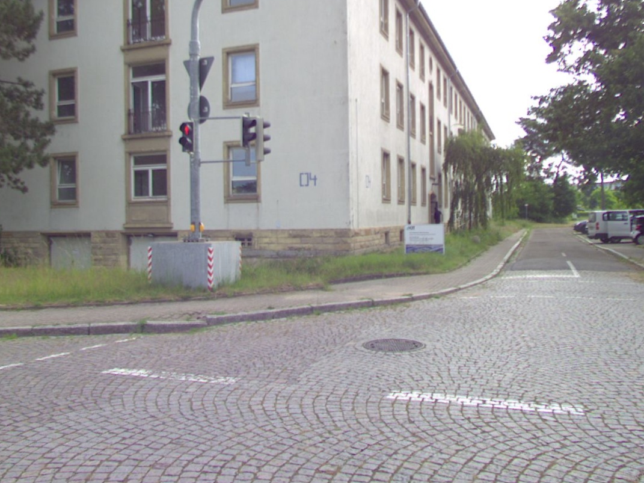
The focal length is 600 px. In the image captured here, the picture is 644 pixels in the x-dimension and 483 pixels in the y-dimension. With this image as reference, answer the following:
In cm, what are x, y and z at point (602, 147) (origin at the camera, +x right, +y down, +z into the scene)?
(1157, -379, 2489)

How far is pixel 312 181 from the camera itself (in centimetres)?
2114

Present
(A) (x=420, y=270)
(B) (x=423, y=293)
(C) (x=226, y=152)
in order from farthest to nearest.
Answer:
(C) (x=226, y=152) > (A) (x=420, y=270) > (B) (x=423, y=293)

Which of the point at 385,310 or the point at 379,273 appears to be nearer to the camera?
the point at 385,310

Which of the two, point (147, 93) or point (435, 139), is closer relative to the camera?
point (147, 93)

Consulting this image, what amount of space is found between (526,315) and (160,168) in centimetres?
1754

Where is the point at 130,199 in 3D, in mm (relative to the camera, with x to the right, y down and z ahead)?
(-7740, -1660, 23977)

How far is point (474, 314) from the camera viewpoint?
9551mm

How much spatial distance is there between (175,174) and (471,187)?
22.8 metres

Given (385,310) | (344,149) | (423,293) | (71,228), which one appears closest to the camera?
(385,310)

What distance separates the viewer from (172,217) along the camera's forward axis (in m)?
23.1

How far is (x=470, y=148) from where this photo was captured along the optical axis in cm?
3787

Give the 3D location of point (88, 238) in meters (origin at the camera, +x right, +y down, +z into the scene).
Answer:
(-9.85, -0.13, 25.02)

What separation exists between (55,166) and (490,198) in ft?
82.1

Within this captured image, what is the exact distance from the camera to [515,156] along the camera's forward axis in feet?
123

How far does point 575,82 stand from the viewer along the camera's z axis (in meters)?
29.9

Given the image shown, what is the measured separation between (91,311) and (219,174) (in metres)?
12.7

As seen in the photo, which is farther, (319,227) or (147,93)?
(147,93)

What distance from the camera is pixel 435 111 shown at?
38.7 metres

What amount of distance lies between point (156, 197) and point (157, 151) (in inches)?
137

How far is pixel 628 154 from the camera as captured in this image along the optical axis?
26.5 m

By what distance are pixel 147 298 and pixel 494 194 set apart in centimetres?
3008

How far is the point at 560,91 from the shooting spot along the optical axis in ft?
89.4
